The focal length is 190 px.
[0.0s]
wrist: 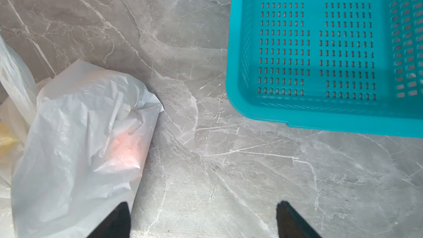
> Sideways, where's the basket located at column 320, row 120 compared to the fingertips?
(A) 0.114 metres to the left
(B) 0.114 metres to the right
B
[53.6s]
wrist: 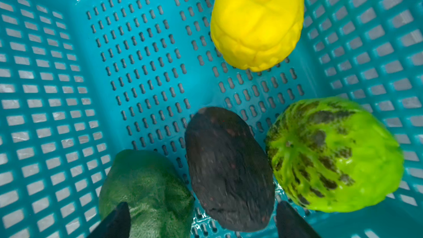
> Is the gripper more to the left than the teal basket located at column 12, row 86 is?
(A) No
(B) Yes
A
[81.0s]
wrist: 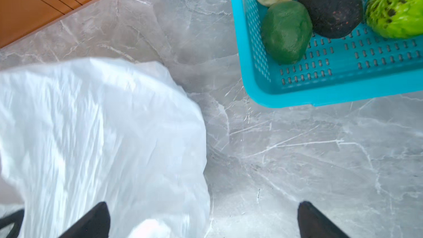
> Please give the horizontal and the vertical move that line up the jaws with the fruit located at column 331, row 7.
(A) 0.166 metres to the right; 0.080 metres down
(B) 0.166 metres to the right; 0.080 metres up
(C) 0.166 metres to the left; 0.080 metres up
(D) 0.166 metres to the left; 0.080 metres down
B
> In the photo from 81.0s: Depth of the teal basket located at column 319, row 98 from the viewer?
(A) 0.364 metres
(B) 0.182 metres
B
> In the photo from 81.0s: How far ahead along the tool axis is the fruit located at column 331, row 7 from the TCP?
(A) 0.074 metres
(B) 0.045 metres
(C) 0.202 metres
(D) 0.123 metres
C
